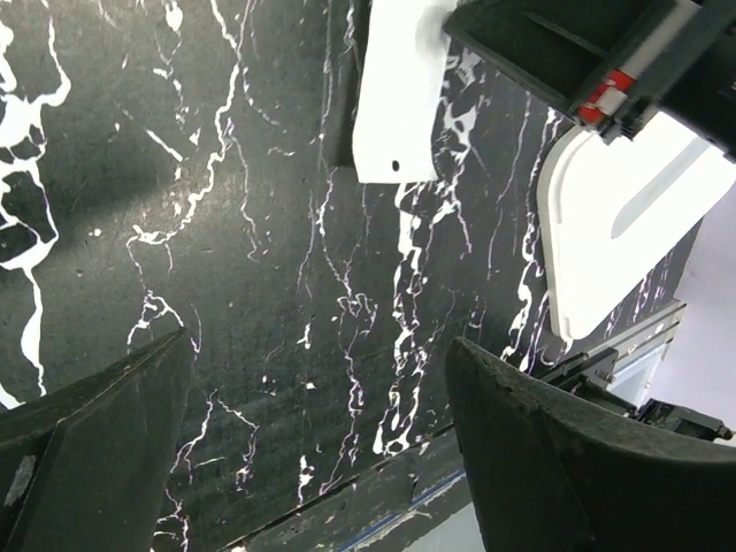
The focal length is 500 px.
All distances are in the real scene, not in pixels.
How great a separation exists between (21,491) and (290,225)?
18.2cm

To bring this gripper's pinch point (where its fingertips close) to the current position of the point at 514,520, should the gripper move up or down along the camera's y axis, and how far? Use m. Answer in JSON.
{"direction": "down", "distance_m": 0.027}

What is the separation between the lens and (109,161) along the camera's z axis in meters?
0.172

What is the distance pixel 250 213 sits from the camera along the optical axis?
8.59 inches

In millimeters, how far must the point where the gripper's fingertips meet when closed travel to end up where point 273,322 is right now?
107

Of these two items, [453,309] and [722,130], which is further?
[453,309]

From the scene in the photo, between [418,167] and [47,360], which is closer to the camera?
[47,360]

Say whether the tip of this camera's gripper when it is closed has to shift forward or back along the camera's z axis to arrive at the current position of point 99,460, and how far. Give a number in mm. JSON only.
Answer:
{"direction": "back", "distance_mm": 64}

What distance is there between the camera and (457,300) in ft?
1.168

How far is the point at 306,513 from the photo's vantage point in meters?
0.333

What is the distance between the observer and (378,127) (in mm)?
247

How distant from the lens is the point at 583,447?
0.238 ft

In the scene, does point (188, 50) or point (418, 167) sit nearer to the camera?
point (188, 50)

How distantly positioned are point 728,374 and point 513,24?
67.5cm

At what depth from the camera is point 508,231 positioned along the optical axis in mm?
366

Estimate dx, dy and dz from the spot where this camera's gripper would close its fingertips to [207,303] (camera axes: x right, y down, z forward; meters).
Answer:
(-0.057, -0.007, 0.072)

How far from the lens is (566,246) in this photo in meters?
0.404

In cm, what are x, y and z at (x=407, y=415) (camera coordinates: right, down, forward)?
(2.9, 10.3, 37.0)

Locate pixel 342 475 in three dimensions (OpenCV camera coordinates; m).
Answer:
(-0.018, 0.139, 0.343)

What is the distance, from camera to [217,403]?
9.68 inches

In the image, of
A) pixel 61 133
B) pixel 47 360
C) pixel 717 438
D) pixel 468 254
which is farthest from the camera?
pixel 717 438

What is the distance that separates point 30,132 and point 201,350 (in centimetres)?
11.6

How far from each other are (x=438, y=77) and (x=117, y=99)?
0.162 meters

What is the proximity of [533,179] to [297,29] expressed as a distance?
21.7 centimetres

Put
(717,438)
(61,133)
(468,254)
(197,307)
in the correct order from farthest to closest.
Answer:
(717,438) > (468,254) > (197,307) > (61,133)

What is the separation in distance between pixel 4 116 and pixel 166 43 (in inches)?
2.33

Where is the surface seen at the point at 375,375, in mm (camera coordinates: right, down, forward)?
(4, 65, 325)
